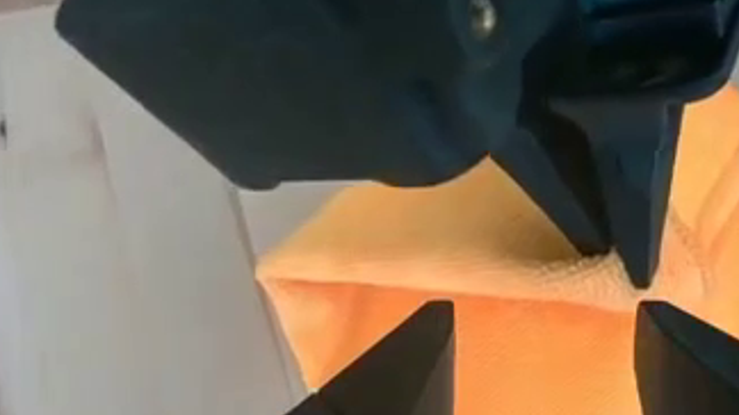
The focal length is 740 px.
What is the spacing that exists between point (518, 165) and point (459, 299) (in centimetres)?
13.0

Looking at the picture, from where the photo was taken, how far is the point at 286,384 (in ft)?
0.904

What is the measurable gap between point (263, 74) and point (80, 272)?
220 millimetres

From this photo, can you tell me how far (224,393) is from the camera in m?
0.274

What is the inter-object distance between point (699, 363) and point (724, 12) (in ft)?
0.227

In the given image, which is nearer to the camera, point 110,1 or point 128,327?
point 110,1

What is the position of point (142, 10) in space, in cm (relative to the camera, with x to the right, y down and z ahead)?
(-2.6, -2.3, 8.9)

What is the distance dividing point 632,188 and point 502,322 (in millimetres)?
133

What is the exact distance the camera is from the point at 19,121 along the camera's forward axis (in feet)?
0.984

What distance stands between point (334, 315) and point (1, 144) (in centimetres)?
14.2

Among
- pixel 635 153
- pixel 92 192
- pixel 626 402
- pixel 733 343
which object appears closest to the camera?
pixel 733 343

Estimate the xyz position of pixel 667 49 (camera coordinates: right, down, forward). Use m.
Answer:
(0.052, -0.028, 0.122)

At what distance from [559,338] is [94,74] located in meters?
0.209

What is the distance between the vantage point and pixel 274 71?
8.8cm

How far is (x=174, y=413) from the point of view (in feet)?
0.892

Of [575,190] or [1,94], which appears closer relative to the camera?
[575,190]

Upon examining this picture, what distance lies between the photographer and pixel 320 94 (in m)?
0.088

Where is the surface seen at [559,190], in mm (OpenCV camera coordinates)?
(42, -4, 159)

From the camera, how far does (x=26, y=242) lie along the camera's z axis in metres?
0.287

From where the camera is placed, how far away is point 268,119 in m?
0.095

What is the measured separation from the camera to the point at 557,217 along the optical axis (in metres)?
0.165

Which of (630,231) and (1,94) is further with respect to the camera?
(1,94)

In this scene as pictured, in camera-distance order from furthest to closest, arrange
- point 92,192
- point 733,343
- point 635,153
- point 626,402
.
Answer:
1. point 92,192
2. point 626,402
3. point 635,153
4. point 733,343
